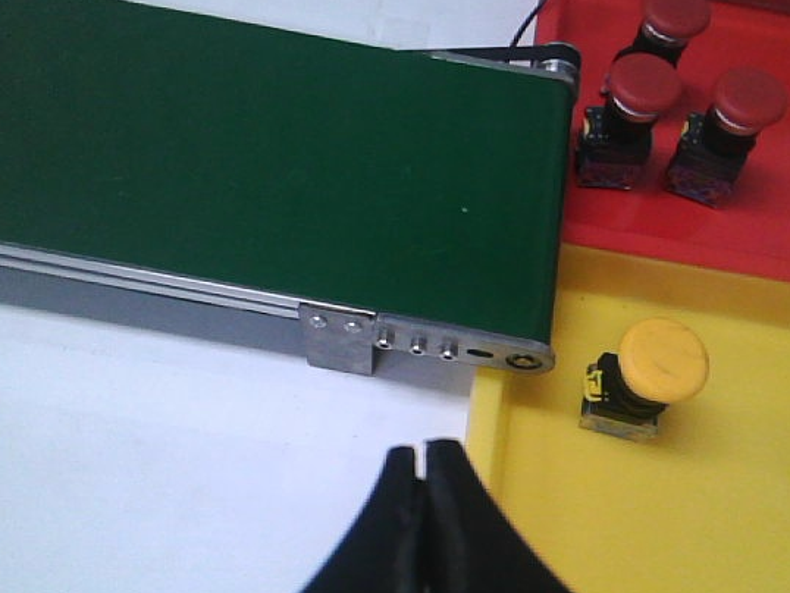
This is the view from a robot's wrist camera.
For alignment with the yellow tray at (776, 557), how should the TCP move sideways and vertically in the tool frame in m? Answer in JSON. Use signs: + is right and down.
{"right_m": 0.163, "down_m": 0.160}
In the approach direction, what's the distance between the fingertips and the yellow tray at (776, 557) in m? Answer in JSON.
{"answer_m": 0.182}
